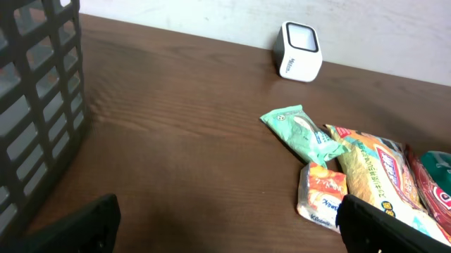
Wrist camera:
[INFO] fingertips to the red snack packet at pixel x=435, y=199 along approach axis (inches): 6.2
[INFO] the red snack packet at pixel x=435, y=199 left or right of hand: right
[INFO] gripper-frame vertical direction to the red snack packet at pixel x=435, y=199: down
